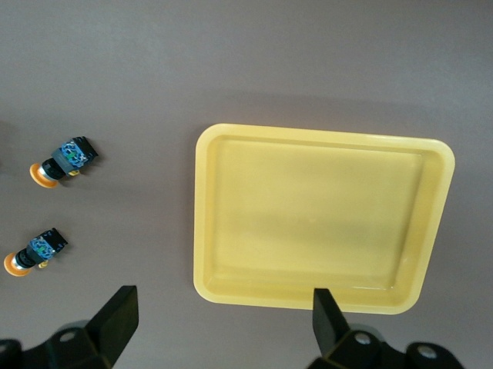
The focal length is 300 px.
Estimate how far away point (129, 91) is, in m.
0.390
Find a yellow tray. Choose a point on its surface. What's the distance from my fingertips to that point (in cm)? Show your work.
Where the fingertips would meet: at (228, 294), depth ~ 16.4 cm
Yellow tray: at (303, 211), depth ~ 43.1 cm
Ahead = object depth - fingertip depth = 43.1 - 16.4 = 26.7 cm
Right of the fingertips ~ 9.1 cm
Down from the fingertips ~ -2.3 cm
Straight-line distance = sqrt(ahead**2 + right**2 + down**2) = sqrt(26.7**2 + 9.1**2 + (-2.3)**2) = 28.3 cm
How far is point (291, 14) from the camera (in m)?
0.360
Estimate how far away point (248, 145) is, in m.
0.406
